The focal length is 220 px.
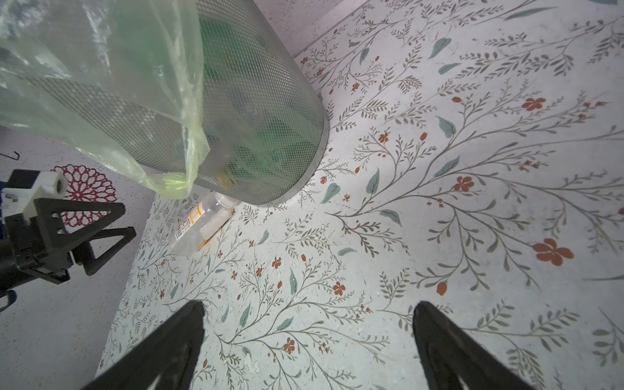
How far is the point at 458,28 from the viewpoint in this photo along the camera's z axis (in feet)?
0.908

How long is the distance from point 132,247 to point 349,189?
0.757m

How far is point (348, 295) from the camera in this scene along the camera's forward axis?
0.237 meters

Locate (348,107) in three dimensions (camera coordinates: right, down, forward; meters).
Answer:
(0.060, -0.121, 0.341)

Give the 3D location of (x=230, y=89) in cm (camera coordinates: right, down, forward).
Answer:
(-7.8, -9.3, 21.5)

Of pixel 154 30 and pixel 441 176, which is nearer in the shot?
pixel 154 30

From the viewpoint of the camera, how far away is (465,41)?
10.38 inches

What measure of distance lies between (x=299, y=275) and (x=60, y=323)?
2.274 feet

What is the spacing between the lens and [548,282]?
15.7 cm

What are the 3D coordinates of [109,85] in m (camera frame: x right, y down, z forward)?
(-0.135, -0.066, 0.147)

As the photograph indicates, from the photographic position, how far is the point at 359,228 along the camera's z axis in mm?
257

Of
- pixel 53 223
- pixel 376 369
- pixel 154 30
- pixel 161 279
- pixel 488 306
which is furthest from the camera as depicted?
pixel 161 279

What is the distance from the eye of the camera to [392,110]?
29.0 centimetres

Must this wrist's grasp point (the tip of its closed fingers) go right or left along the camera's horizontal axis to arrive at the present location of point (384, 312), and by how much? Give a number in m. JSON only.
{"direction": "right", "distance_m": 0.073}

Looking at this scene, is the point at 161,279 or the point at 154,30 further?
the point at 161,279

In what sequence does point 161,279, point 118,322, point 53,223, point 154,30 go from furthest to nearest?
1. point 118,322
2. point 161,279
3. point 53,223
4. point 154,30

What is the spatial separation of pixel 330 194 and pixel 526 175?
0.195 metres

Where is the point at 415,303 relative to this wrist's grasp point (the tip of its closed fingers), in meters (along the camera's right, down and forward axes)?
(0.098, 0.047, 0.105)

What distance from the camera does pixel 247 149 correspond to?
0.259m

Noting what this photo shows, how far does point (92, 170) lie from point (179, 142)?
68.6 centimetres

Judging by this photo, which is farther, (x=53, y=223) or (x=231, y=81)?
(x=53, y=223)

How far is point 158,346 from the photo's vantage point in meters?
0.068

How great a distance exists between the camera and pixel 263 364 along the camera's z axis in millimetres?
267

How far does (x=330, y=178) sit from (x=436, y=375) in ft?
0.803

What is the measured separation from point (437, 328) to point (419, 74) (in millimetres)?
297

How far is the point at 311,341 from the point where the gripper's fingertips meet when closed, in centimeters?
18.3

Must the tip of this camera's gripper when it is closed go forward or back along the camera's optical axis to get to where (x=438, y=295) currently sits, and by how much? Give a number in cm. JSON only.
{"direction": "forward", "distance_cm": 9.7}
